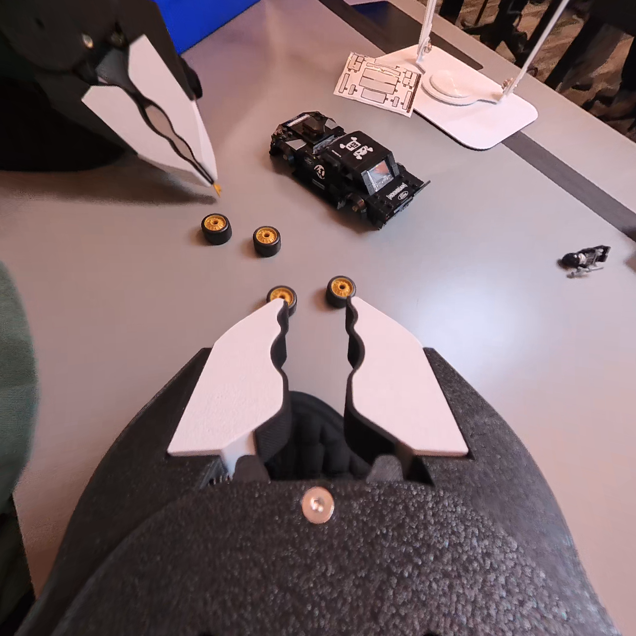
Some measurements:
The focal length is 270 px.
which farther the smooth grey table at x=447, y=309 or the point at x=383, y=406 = smooth grey table at x=447, y=309
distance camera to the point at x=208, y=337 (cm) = 20
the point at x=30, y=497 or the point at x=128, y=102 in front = point at x=30, y=497
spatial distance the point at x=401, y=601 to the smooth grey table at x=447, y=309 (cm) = 22
